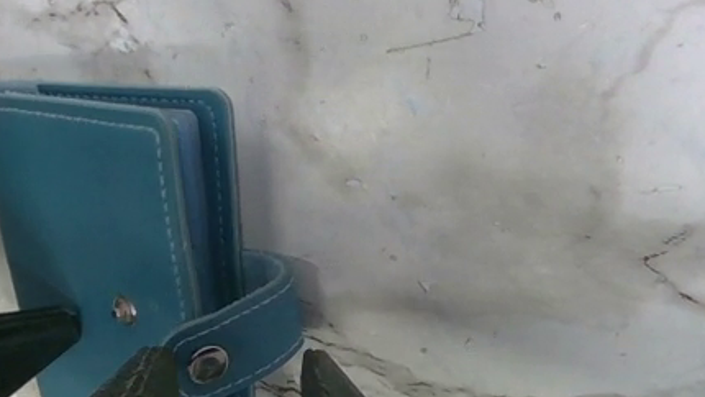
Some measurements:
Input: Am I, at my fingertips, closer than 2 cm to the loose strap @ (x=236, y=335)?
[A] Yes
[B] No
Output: A
